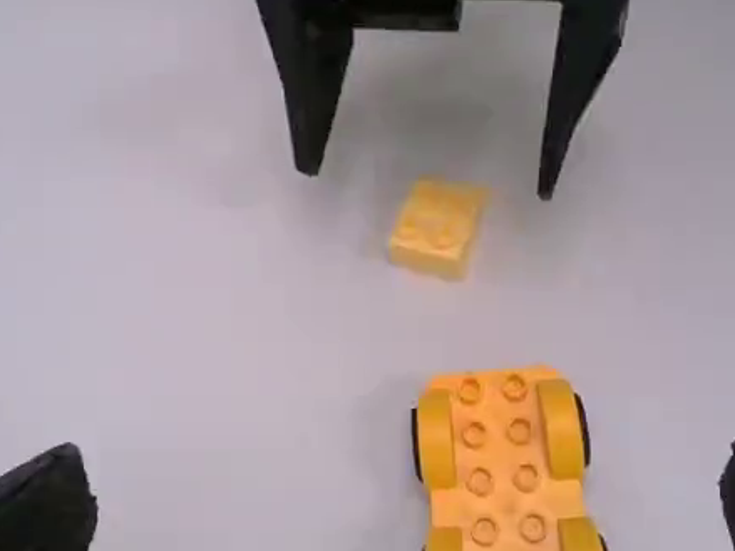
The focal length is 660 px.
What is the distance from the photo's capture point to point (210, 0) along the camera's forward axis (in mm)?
416

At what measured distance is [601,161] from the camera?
30.6cm

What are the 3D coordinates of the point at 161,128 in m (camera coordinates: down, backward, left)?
(-0.083, -0.367, 0.115)

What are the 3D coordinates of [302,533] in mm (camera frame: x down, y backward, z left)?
(96, -250, 24)

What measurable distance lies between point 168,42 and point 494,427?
31.1 cm

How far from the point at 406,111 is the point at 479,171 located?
5.7cm

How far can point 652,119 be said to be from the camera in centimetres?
31.3

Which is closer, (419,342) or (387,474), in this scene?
(387,474)

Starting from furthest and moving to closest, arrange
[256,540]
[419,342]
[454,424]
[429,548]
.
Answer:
1. [419,342]
2. [256,540]
3. [454,424]
4. [429,548]

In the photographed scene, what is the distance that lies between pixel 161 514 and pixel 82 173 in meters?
0.193

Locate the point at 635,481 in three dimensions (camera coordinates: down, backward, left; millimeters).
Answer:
(75, -237, -98)

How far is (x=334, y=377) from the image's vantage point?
27.8 centimetres

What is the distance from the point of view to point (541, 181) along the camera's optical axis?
0.781 feet

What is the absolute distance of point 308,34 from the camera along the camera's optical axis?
0.250m

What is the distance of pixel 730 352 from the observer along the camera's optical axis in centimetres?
25.3

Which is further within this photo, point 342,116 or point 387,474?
point 342,116

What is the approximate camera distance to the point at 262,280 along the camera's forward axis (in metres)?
0.307

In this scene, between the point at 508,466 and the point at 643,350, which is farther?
the point at 643,350

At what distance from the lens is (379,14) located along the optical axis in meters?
0.276

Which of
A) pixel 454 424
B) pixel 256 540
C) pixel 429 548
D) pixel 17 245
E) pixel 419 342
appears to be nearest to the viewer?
pixel 429 548

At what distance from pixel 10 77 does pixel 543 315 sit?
1.167 feet

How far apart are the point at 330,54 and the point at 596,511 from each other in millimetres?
207

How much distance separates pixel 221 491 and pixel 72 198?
18.3 centimetres
